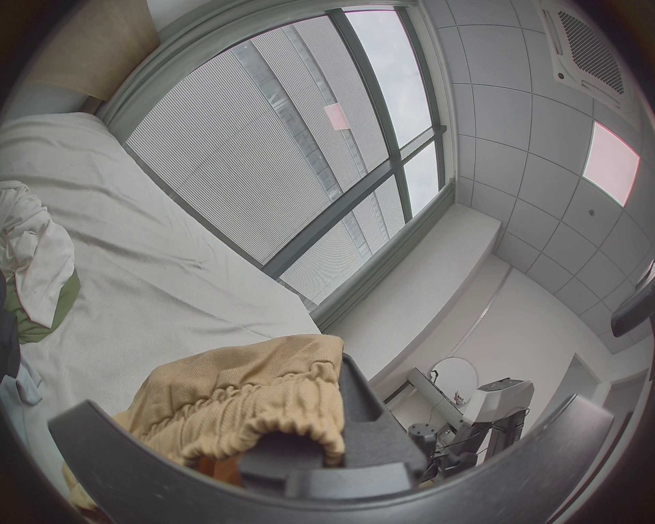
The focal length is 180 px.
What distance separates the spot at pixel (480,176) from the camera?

Somewhere near 162.0 cm.

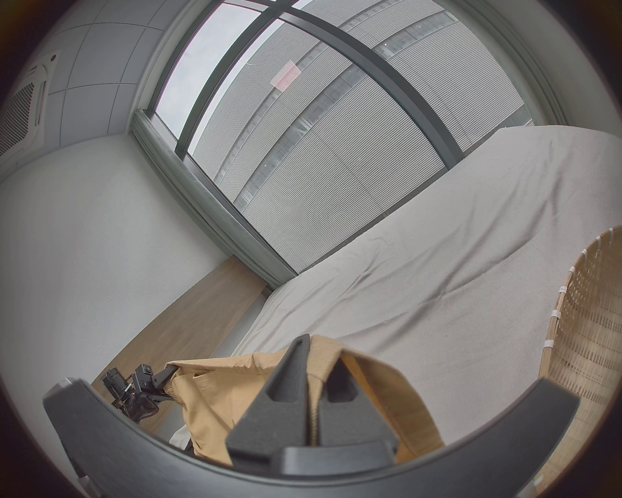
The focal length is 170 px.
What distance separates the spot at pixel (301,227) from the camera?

Somewhere near 122.0 cm.

